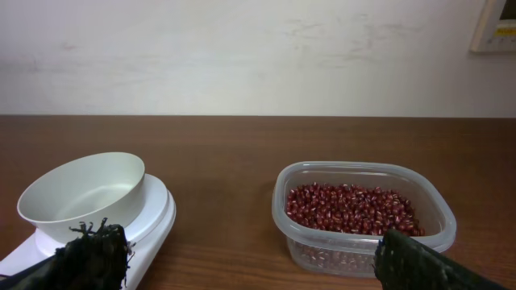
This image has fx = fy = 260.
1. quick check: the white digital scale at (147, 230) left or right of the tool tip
left
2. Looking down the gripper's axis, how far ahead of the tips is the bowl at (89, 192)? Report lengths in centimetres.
approx. 19.9 cm
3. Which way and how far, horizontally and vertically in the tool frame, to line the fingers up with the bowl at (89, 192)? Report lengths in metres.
left: 0.211 m and down: 0.120 m
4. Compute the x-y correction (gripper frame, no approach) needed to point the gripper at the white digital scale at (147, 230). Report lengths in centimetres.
left: 11.8 cm and down: 13.1 cm
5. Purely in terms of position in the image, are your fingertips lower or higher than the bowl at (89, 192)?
lower
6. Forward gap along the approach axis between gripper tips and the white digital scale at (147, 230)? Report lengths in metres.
approx. 0.145 m
